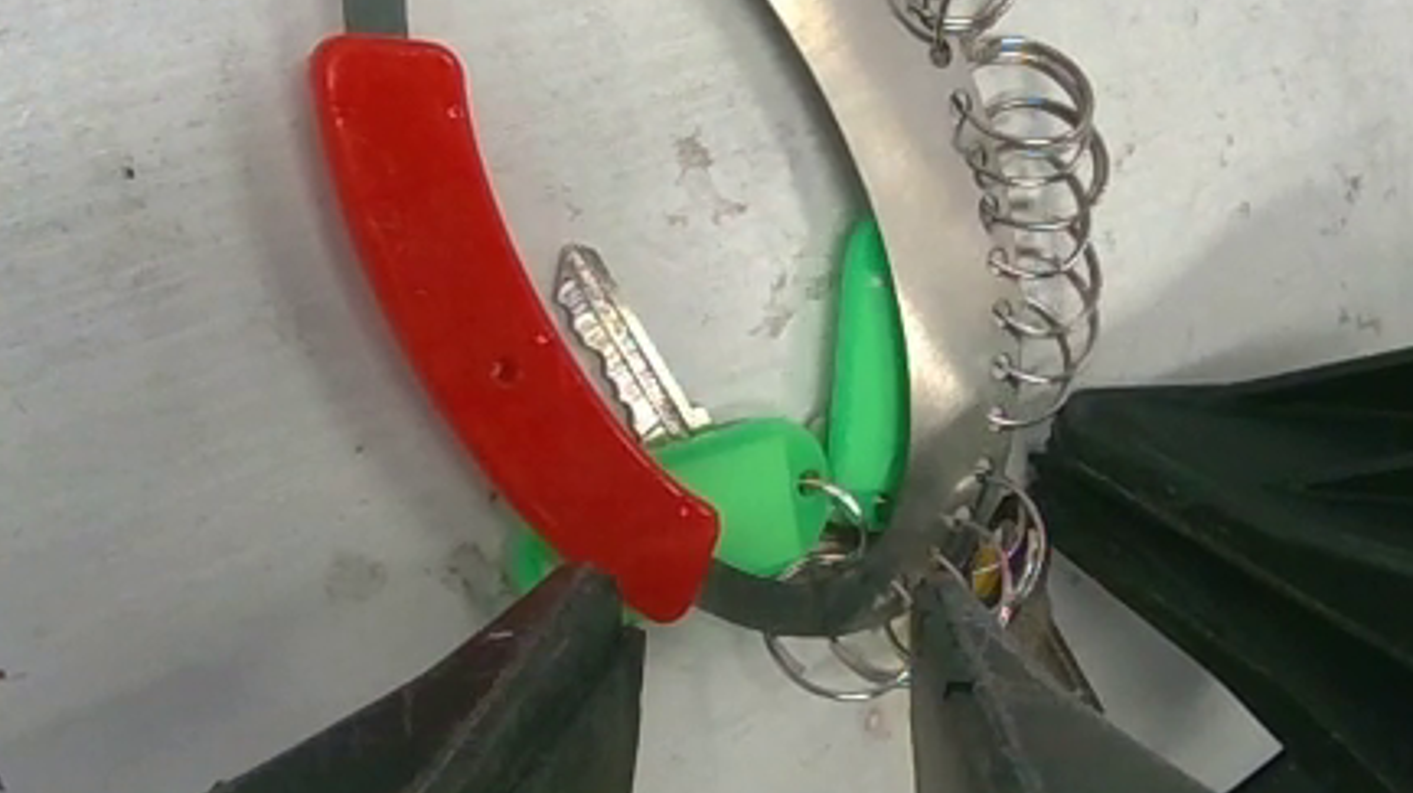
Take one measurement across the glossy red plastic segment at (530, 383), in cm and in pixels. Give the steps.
Actual span ≈ 7.9 cm
Endpoints: (336, 41), (665, 619)
Span in the image = √((665 − 336)² + (619 − 41)²) = 665 px
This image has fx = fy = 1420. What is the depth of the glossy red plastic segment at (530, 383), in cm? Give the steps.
Distance from the camera = focal length × actual span / span in the image = 1420 × 7.9 / 665 = 16.9 cm
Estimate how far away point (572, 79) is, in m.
0.179
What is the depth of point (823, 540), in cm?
20.6
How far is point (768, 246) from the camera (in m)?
0.200
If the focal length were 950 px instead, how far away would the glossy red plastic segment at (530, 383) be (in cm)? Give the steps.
Distance from the camera = focal length × actual span / span in the image = 950 × 7.9 / 665 = 11.3 cm
